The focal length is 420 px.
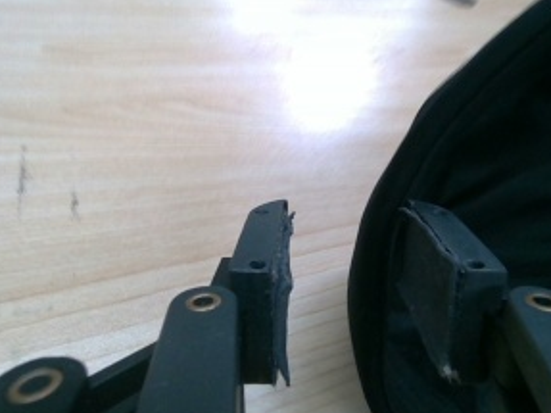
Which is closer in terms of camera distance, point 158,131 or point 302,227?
point 302,227

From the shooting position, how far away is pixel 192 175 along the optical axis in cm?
21.1

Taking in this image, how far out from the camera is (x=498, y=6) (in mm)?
438

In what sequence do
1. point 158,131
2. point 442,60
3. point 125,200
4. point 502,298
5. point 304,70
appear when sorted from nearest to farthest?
point 502,298, point 125,200, point 158,131, point 304,70, point 442,60

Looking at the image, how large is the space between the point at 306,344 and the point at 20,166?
0.495ft

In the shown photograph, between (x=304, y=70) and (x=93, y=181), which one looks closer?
(x=93, y=181)

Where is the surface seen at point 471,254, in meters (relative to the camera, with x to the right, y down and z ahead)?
(0.036, 0.009, 0.075)

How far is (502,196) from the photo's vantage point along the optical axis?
15.1 centimetres

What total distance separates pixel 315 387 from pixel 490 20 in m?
0.414

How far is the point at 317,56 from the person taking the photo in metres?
0.300

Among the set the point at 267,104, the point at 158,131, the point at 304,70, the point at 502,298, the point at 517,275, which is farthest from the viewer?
the point at 304,70

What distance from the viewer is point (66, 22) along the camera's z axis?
10.56 inches

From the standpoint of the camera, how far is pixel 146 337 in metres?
0.159

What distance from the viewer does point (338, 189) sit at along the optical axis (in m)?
0.224

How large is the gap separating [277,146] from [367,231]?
0.455 ft

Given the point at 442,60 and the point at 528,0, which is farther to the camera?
the point at 528,0

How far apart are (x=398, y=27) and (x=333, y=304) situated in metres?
0.277

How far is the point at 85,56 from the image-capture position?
0.824 feet

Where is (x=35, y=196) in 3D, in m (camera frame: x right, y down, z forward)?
(-0.104, -0.004, 0.187)

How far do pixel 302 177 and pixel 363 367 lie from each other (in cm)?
12.6

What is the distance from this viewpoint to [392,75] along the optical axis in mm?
305

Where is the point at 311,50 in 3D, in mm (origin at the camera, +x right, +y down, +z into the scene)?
(27, -114, 304)

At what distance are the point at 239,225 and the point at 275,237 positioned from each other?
4.31 inches
